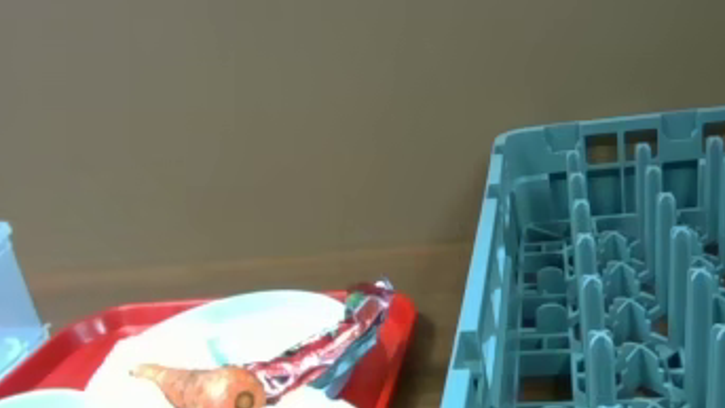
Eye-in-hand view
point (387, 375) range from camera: 0.426 m
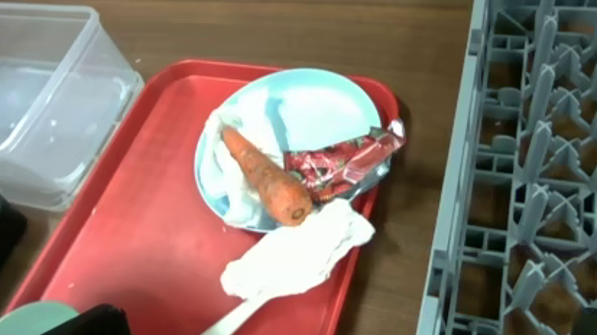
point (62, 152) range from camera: 0.493 m
